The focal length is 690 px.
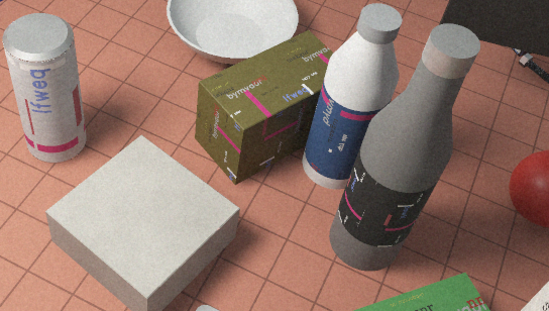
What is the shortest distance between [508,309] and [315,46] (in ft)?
0.90

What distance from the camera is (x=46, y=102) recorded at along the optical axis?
0.54 m

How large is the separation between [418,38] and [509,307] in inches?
12.43

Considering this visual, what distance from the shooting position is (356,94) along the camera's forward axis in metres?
0.53

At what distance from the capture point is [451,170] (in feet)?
2.17

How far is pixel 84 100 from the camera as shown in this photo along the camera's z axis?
65.4 cm

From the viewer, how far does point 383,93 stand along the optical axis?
0.54 m

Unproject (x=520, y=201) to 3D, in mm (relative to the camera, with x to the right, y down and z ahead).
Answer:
(210, 39, 612)

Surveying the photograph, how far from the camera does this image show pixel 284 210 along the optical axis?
0.61 metres

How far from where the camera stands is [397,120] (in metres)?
0.47

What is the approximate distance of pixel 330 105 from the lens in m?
0.56

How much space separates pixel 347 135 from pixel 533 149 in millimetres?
226

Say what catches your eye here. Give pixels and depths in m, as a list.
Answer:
- bolt [537, 69]: 0.751 m
- bottle [403, 154]: 0.470 m

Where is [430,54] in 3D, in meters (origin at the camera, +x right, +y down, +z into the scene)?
(0.093, -0.061, 0.421)
